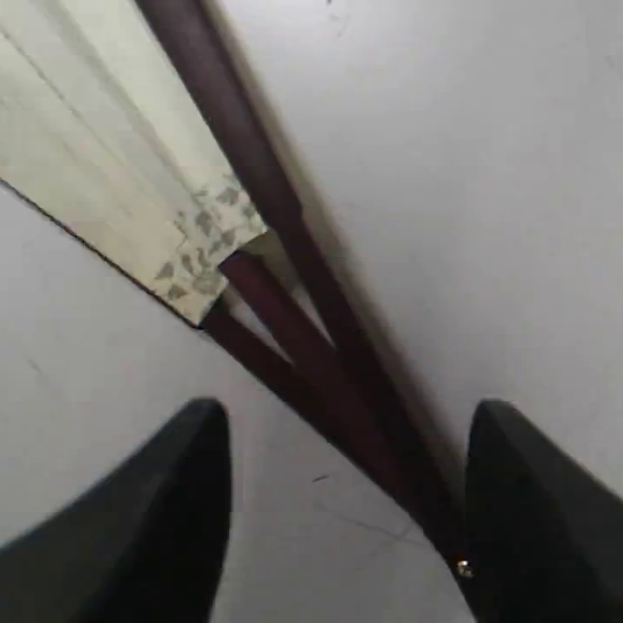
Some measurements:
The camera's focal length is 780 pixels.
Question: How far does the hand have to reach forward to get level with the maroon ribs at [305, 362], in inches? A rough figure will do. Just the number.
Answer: 5

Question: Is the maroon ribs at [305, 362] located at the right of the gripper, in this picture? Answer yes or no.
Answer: no

